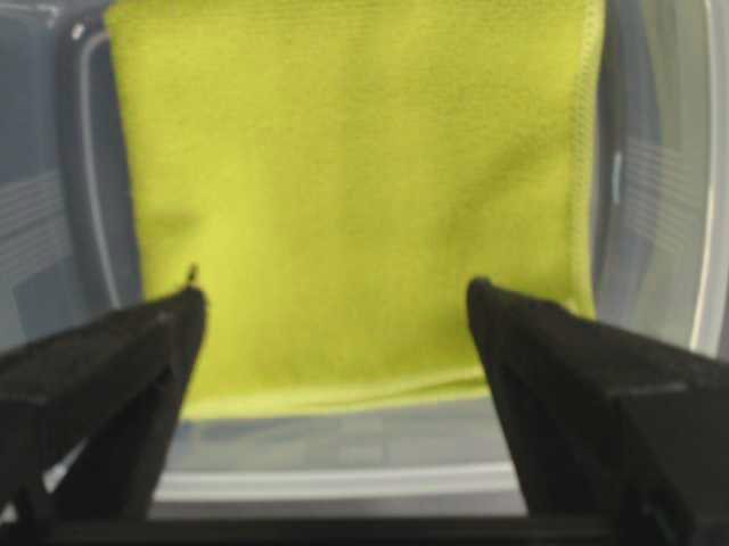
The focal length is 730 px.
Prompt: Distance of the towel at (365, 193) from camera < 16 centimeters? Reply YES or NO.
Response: NO

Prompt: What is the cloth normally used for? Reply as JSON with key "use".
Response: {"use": "wiping and drying surfaces"}

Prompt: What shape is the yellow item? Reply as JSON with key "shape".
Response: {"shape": "roughly rectangular"}

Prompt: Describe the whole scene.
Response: A yellow cloth lies mostly flat in a clear plastic container, with a stitched edge visible along its right side. Two dark gripper fingers reach in from the lower left and lower right, blurred by being close to the camera.

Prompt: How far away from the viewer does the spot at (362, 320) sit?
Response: 23.7 centimeters

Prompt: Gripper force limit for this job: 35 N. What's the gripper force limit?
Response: 35 N

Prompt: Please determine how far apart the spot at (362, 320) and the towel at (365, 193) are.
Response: 4.1 centimeters

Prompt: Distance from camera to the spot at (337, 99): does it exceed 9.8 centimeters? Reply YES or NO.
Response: YES

